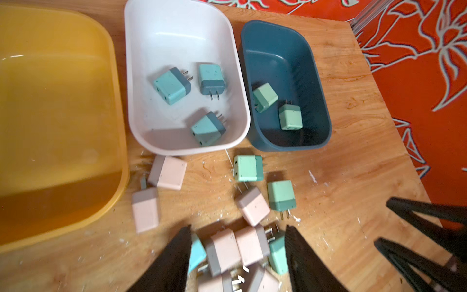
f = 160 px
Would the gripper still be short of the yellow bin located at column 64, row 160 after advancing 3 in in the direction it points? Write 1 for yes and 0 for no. 1
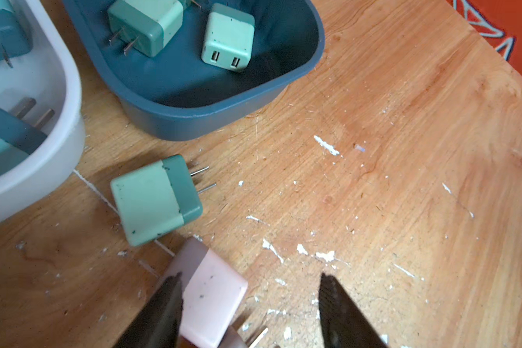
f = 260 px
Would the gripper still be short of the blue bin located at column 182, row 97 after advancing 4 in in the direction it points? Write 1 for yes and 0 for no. 1
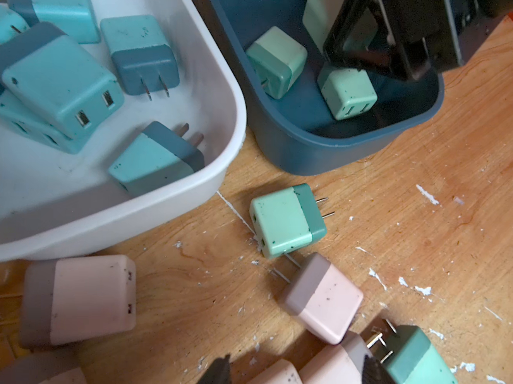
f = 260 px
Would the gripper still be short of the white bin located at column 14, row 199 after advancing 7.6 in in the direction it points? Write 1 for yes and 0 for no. 0
